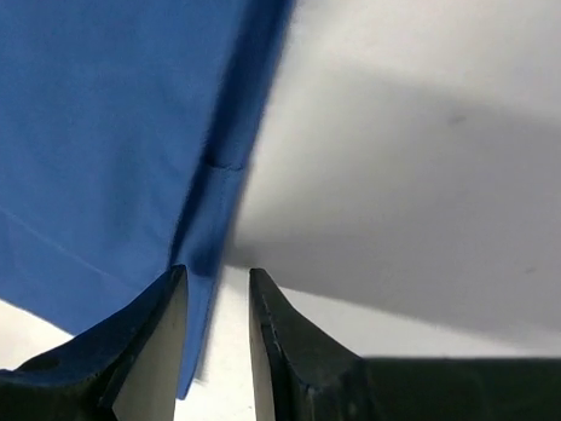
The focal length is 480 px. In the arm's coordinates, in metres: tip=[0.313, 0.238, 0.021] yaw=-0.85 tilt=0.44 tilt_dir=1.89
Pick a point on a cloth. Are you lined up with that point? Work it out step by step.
Cloth: at (52, 93)
Where the gripper would land: (220, 271)
Error right in the picture ≈ -0.047 m
Error up in the picture ≈ 0.054 m
Picture right, in the arm's axes = (cos(yaw), sin(yaw)) = (cos(-0.85), sin(-0.85)) = (0.660, -0.751)
Picture up, in the arm's axes = (-sin(yaw), cos(yaw)) = (0.751, 0.660)
Move = error right · picture right + error up · picture up = -0.047 · (0.660, -0.751) + 0.054 · (0.751, 0.660) = (0.010, 0.071) m
Target = tip + move = (0.313, 0.238) + (0.010, 0.071) = (0.323, 0.309) m
Length of the move = √(0.010² + 0.071²) = 0.072 m
Lined up (within 0.02 m)? 0.072 ≥ 0.02, so no
